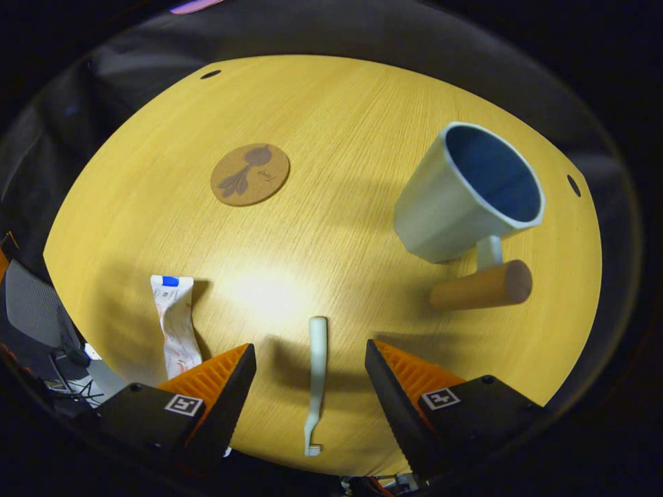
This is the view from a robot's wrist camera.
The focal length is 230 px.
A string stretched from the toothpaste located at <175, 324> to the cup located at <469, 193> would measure 0.22 m.
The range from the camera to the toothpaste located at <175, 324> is 0.14 m.
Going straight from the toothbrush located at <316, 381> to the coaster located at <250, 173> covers 0.23 m.
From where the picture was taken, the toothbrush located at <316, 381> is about 0.15 m away.
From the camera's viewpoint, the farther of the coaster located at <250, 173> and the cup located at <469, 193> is the coaster.
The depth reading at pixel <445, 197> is 0.11 m.
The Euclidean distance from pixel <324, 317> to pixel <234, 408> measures 0.10 m.
